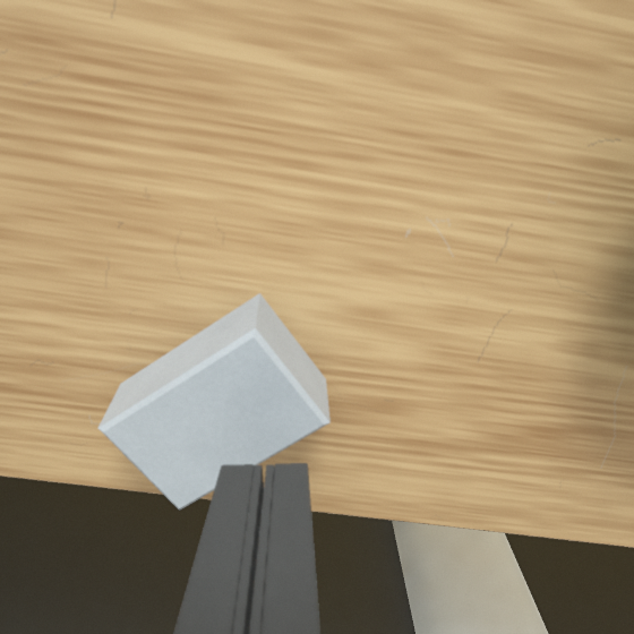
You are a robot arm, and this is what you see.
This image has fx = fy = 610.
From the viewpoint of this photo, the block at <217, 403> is 11.2 cm away.
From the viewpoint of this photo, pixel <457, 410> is 13.6 cm away.
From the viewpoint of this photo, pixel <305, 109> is 10.9 cm away.
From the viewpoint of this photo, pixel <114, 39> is 10.3 cm away.
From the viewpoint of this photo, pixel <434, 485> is 14.5 cm away.
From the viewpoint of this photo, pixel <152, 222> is 11.6 cm away.
